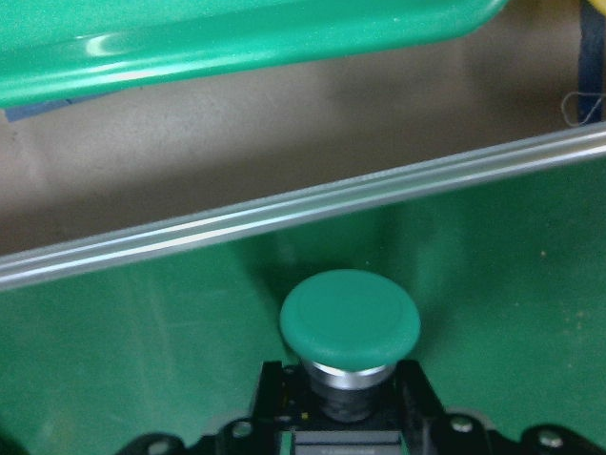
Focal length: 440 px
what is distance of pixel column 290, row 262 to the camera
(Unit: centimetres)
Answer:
14.9 centimetres from the camera.
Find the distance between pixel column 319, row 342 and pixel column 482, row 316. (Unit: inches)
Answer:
It comes to 2.7 inches.
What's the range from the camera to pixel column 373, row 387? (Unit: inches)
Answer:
Pixel column 373, row 387 sits about 5.2 inches away.
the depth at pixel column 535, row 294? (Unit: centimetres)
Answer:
I'd estimate 15.2 centimetres.
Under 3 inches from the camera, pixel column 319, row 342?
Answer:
Nope.
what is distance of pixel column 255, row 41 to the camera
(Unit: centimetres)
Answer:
I'd say 16.1 centimetres.
